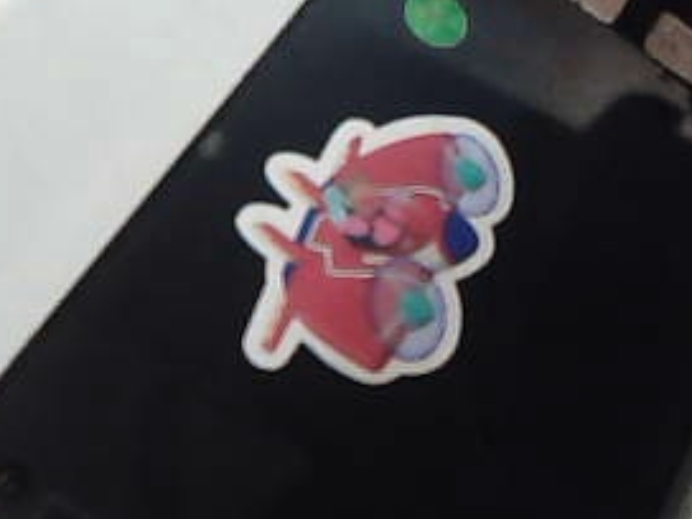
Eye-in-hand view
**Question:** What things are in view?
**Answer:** A colourful die-cut sticker and a green round spot are on a dark surface, with a white area beside it.

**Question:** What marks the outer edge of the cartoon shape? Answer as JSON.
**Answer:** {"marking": "border", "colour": "white"}

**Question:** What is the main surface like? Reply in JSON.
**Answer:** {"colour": "black", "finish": "slightly glossy"}

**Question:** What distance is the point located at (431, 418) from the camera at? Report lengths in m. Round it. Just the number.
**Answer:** 0.15

